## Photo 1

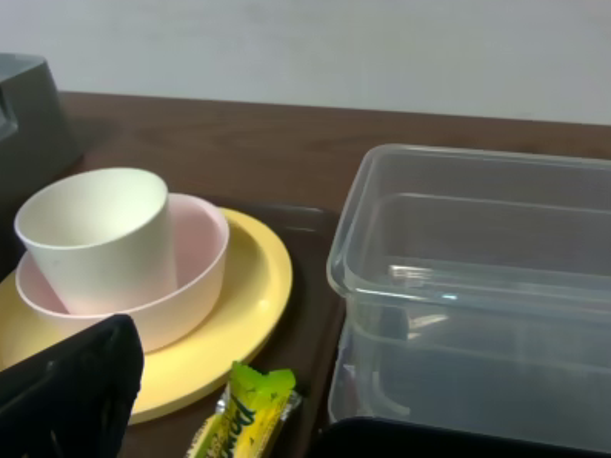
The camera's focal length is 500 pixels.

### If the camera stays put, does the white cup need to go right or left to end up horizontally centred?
right

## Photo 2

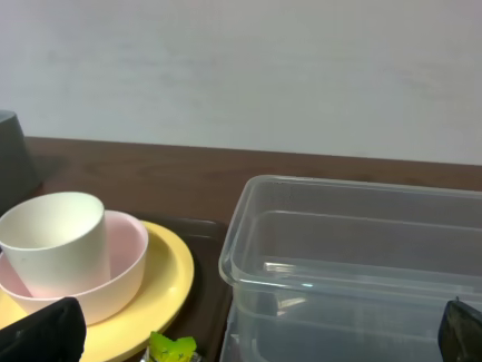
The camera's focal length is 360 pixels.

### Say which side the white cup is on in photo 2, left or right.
left

